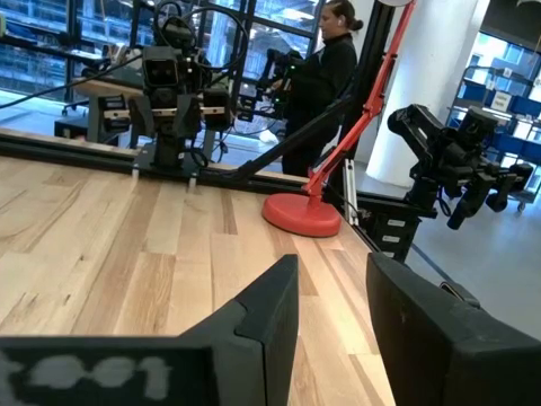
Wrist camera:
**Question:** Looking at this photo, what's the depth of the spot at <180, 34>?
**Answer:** 58.2 centimeters

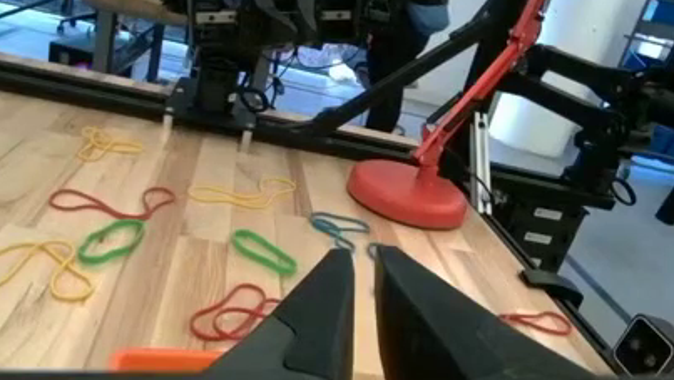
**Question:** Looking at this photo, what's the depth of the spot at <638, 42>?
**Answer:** 476.8 centimeters

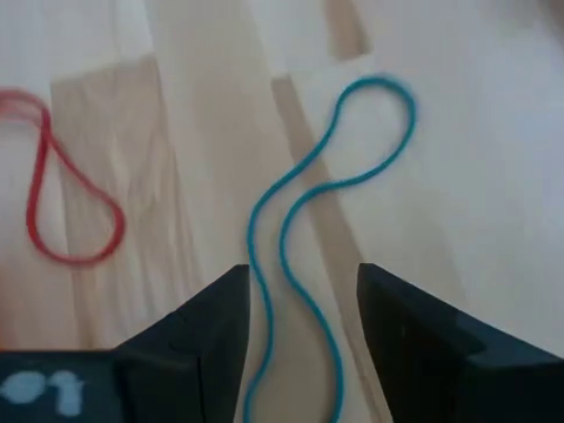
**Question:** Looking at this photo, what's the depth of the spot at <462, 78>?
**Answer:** 15.4 centimeters

